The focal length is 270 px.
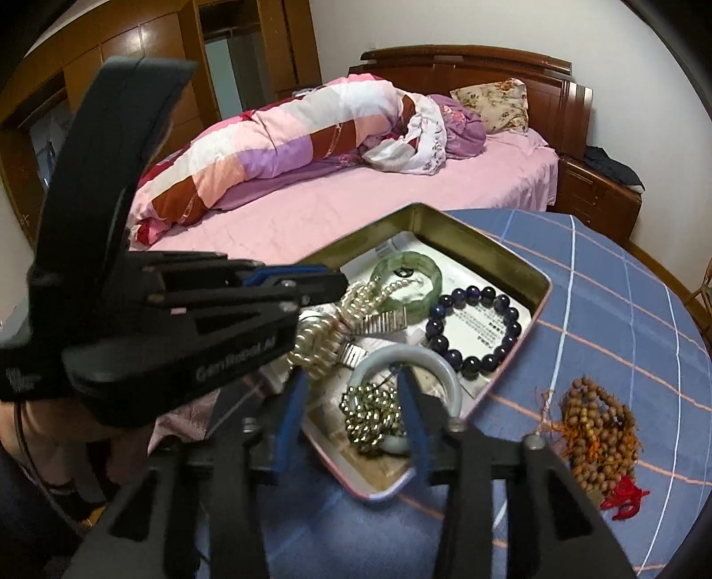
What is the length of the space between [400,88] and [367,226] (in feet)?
6.959

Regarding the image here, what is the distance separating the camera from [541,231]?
26.3 cm

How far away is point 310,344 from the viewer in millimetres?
175

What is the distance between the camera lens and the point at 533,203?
85.6cm

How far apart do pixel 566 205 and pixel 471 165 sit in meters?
0.776

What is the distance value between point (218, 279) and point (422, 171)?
809mm

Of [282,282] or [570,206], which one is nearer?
[282,282]

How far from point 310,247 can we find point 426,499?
0.499 meters

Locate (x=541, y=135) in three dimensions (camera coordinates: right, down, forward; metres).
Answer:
(1.098, -0.956, 1.021)

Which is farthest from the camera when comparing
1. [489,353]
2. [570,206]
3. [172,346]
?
[570,206]

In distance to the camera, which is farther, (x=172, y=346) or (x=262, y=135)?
(x=262, y=135)

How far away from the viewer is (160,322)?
7.1 cm

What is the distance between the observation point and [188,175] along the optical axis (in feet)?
2.125

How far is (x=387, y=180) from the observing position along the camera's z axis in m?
0.755

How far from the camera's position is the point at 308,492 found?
13.0 cm

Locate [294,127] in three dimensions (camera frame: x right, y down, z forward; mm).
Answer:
(-159, -534, 688)

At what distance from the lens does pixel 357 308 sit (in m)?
0.202
